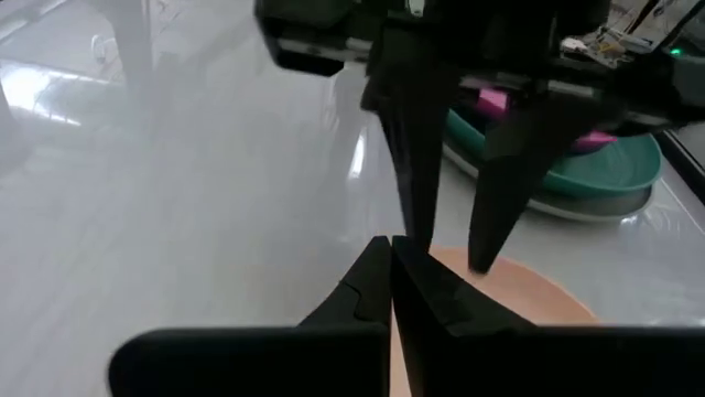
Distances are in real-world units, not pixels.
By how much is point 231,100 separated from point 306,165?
9.4 cm

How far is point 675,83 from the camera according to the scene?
136 millimetres

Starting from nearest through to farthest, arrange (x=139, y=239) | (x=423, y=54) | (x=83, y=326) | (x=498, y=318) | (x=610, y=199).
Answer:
(x=498, y=318), (x=423, y=54), (x=83, y=326), (x=139, y=239), (x=610, y=199)

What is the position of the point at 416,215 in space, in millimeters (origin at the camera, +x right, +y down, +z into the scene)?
(27, 7, 151)

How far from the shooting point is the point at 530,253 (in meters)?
0.272

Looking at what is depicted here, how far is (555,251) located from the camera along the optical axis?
28.0 cm

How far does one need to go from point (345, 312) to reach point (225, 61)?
0.339 m

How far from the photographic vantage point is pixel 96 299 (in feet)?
0.582

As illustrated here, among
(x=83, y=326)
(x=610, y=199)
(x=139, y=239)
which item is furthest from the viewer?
(x=610, y=199)

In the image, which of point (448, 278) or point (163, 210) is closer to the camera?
point (448, 278)

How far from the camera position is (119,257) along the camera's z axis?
0.194 meters

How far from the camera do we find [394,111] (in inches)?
5.80

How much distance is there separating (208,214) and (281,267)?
0.058 metres

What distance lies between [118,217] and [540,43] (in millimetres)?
232

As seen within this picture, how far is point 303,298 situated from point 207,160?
0.123 meters

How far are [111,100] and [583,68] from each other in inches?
11.99

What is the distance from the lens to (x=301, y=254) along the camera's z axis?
0.732ft

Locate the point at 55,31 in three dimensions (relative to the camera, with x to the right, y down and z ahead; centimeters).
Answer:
(-25.8, -14.5, 30.9)

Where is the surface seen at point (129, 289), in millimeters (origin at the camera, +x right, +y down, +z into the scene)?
(-115, 47, 184)

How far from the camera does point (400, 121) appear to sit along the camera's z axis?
0.476ft

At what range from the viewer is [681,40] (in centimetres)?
290.1

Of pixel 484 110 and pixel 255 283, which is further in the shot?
pixel 484 110
